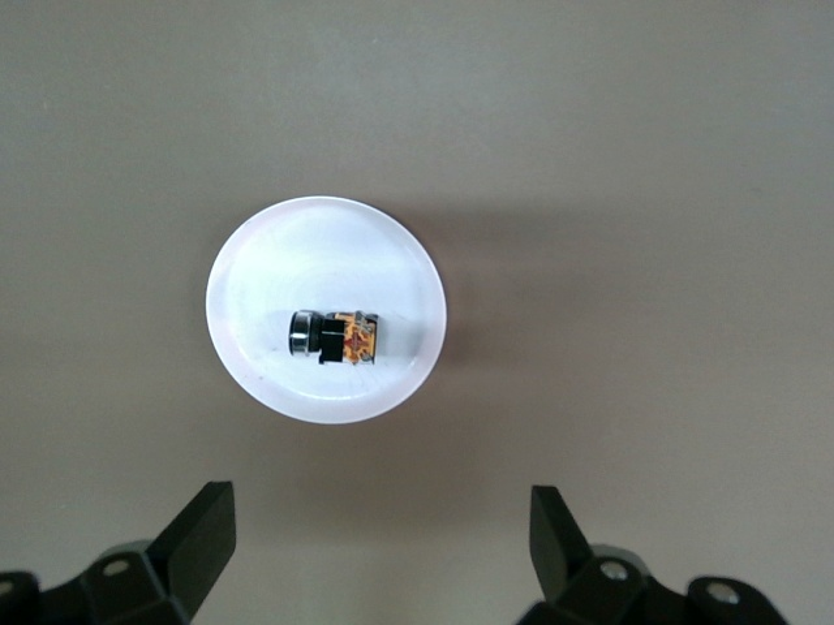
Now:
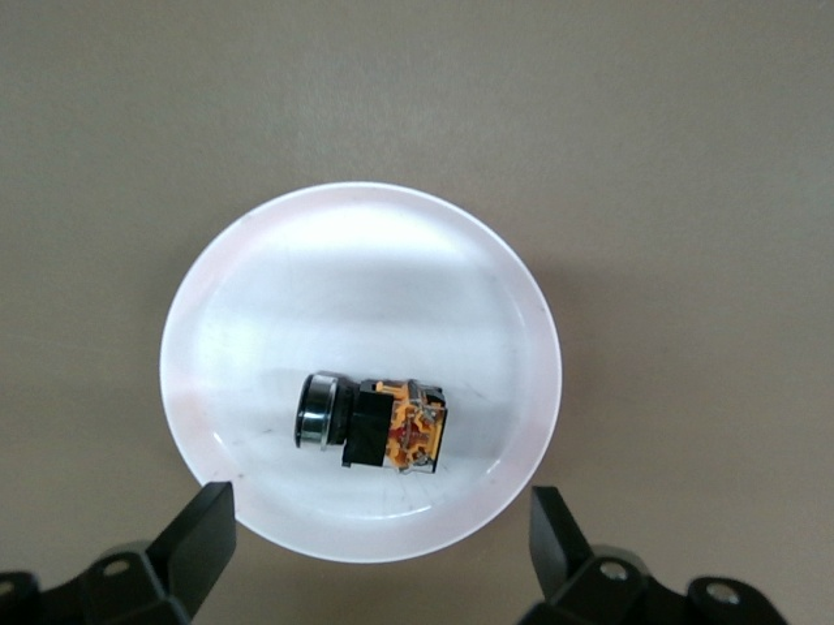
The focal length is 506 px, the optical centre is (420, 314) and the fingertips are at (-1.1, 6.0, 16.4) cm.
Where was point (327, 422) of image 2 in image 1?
[307, 339]
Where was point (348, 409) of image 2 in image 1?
[319, 330]
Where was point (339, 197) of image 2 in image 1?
[301, 204]
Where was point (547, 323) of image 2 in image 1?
[434, 272]
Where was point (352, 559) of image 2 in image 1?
[330, 421]
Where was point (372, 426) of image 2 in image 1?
[333, 339]
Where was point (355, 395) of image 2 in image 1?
[322, 322]
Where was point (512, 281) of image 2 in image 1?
[412, 248]
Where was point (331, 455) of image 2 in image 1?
[312, 358]
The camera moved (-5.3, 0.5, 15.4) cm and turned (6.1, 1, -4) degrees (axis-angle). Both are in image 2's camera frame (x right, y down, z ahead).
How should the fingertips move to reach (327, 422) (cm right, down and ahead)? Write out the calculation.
In image 1: (307, 339)
Lens distortion: small
Corrected for the turn = (307, 339) rotated by (-6.1, -1, 4) degrees = (293, 385)
Disparity in y = 385 − 422 = -37 px
Pixels from centre = 385 − 314 = 71 px
Depth = (focal length × move down − pixels from centre × move ahead) / disparity = (506 × 0.5 − 71 × 15.4) / (-37) = (253 − 1093.4) / (-37) = -840.4 / (-37) = 22.7 cm
Right of the camera = (x − centre x) × depth / focal length = (327 − 420) × 22.7 / 506 = -4.2 cm
Down from the camera = (y − centre y) × depth / focal length = (422 − 314) × 22.7 / 506 = 4.8 cm
Offset = (right, down, depth) − fingertips = (-4.2, 4.8, 22.7) − (-1.1, 6.0, 16.4) = (-3.1, -1.2, 6.3) cm
Between the fingers? no
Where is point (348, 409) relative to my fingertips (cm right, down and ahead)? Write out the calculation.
In image 1: (319, 330)
Lens distortion: small
Corrected for the turn = (319, 330) rotated by (-6.1, -1, 4) degrees = (306, 377)
Disparity in x = 306 − 348 = -42 px
Pixels from centre = 306 − 420 = -114 px
Depth = (focal length × move right − pixels from centre × move ahead) / disparity = (506 × (-5.3) − (-114) × 15.4) / (-42) = (-2681.8 − (-1755.6)) / (-42) = -926.2 / (-42) = 22.1 cm
Right of the camera = (x − centre x) × depth / focal length = (348 − 420) × 22.1 / 506 = -3.1 cm
Down from the camera = (y − centre y) × depth / focal length = (409 − 314) × 22.1 / 506 = 4.1 cm
Offset = (right, down, depth) − fingertips = (-3.1, 4.1, 22.1) − (-1.1, 6.0, 16.4) = (-2.0, -1.9, 5.7) cm
Between the fingers? no
